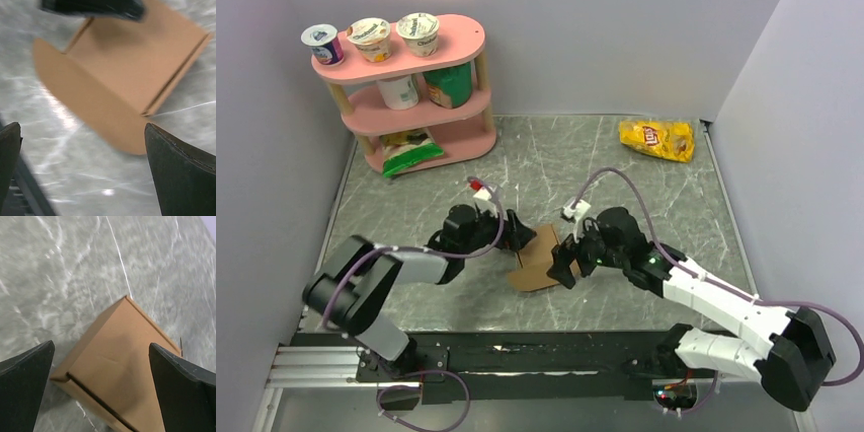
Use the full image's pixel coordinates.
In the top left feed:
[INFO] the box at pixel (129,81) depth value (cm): 21.8
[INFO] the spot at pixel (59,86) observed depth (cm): 25.6
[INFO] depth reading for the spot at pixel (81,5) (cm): 16.8
